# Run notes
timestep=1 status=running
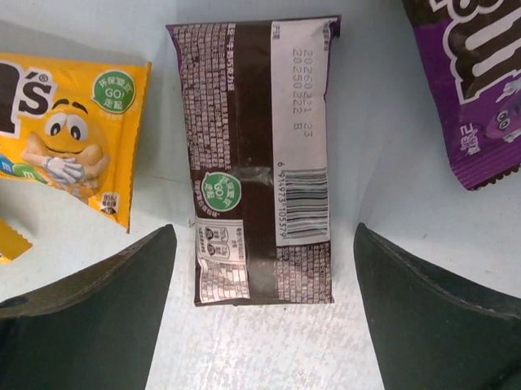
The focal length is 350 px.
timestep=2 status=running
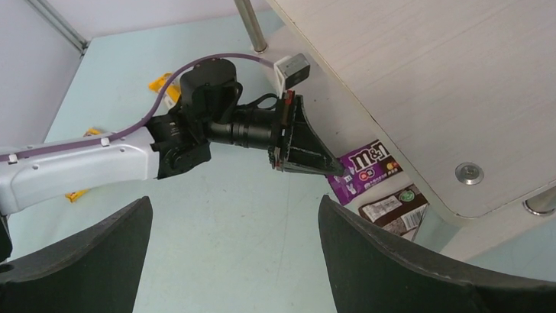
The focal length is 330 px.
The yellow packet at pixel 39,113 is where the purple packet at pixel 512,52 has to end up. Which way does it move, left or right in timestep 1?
Left

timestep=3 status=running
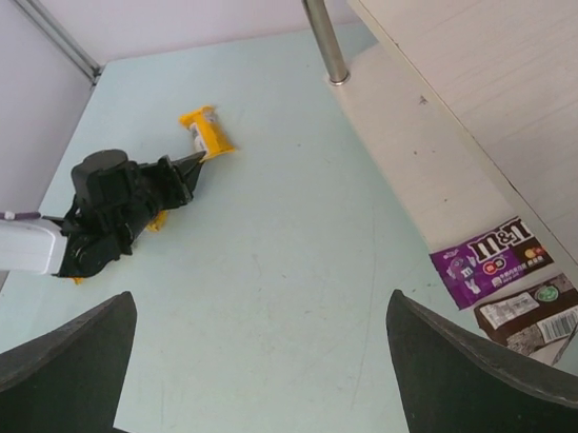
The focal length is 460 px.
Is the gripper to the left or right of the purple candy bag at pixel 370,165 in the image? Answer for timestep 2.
Left

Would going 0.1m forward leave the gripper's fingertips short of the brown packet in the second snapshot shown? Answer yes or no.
Yes

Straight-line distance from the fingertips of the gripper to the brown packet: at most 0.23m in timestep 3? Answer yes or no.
No

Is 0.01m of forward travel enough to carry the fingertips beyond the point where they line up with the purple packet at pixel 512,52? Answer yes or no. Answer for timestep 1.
No

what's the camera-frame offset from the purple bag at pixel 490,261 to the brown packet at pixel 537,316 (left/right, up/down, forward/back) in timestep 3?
Right: 0.022m / down: 0.049m / back: 0.038m

